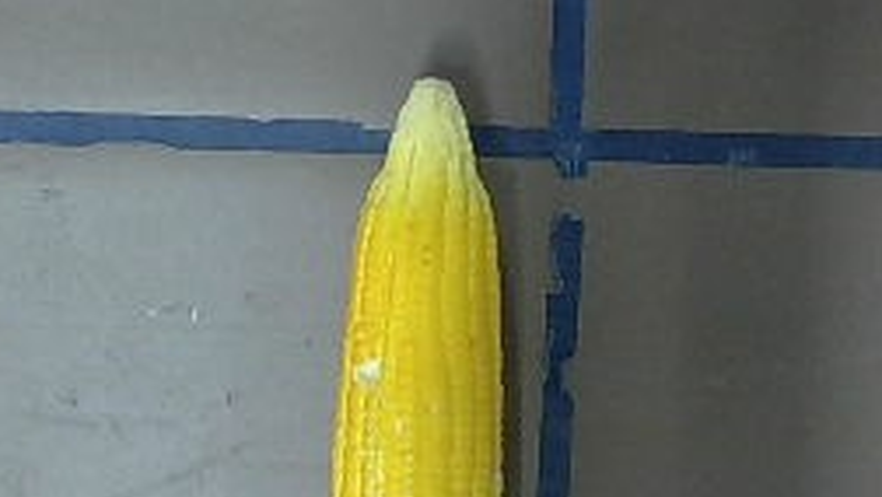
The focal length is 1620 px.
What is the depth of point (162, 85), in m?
0.487
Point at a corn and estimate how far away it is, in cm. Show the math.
Pixel: (418, 414)
Edge pixels: (336, 389), (504, 397)
Size in pixels = √((504 - 336)² + (397 - 389)²) = 168 px
True size ≈ 4.8 cm
Depth = focal length · true size / size in pixels = 1620 · 4.8 / 168 = 46.3 cm
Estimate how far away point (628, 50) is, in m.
0.484
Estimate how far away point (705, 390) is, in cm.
50.0
